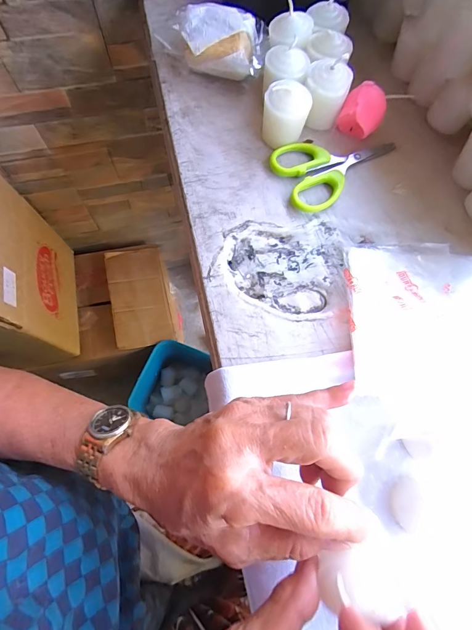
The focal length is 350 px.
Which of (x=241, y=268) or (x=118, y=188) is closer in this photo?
(x=241, y=268)

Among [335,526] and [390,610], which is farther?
[390,610]

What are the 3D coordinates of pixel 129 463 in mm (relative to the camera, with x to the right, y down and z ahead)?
(-64, 89, 208)

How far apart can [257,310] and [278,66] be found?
206 millimetres

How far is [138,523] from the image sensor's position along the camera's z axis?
0.349 meters

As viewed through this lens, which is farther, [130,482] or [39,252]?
[39,252]

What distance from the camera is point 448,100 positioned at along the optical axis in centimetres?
30.1

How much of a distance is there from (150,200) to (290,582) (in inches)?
29.20

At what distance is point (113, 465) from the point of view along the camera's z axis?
209 mm

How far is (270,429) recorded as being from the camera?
164 mm

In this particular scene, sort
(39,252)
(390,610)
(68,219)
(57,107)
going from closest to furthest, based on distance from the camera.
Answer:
1. (390,610)
2. (57,107)
3. (39,252)
4. (68,219)

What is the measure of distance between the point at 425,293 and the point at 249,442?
178mm

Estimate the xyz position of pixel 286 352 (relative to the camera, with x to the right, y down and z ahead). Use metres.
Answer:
(0.037, 0.028, 0.253)

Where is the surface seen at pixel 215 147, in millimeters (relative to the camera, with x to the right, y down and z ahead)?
(-18, -149, 307)

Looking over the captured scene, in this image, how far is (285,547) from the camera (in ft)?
0.544

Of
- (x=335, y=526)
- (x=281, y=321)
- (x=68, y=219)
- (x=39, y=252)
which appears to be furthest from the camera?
(x=68, y=219)

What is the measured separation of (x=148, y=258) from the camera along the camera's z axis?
86.9 centimetres

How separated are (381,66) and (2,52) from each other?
45.9cm

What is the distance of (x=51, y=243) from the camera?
729mm

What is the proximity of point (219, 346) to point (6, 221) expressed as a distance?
50.7 cm

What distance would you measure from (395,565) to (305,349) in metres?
0.135

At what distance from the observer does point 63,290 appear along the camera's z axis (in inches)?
29.13

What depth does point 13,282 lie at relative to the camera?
552 mm
